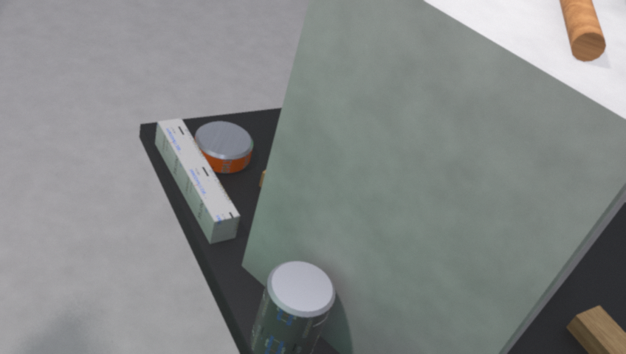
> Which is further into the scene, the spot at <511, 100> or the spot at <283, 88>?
the spot at <283, 88>
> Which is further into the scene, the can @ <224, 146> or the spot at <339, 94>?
the can @ <224, 146>
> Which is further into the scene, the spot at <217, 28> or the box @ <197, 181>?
the spot at <217, 28>
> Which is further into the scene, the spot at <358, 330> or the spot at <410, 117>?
the spot at <358, 330>
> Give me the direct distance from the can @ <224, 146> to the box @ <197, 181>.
9.5 centimeters
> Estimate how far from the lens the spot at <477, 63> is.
51.6 centimeters
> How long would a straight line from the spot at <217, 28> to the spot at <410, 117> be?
220.9 centimeters
